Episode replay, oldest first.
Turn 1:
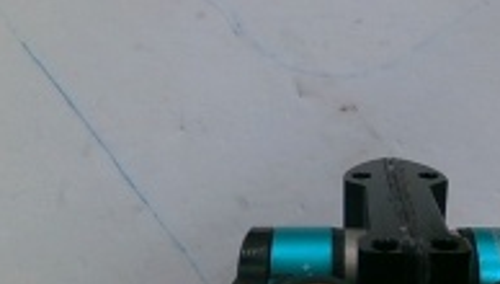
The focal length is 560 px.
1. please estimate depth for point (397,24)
17.4 centimetres
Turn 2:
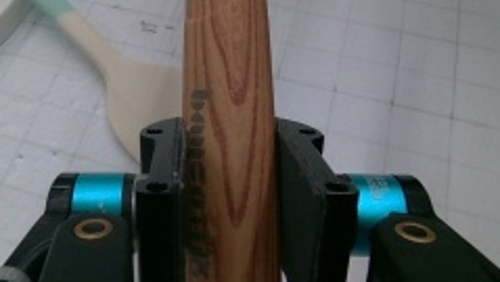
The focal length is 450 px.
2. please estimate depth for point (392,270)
6.6 centimetres
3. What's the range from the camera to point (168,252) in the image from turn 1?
14.4 centimetres
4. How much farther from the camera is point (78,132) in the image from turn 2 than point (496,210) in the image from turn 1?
3.9 centimetres
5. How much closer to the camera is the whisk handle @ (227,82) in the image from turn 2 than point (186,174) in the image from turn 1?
7.0 centimetres
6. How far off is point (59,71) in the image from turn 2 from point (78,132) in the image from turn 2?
3.3 centimetres
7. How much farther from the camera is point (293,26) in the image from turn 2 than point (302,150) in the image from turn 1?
5.8 centimetres
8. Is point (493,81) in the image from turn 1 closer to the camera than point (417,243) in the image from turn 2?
no
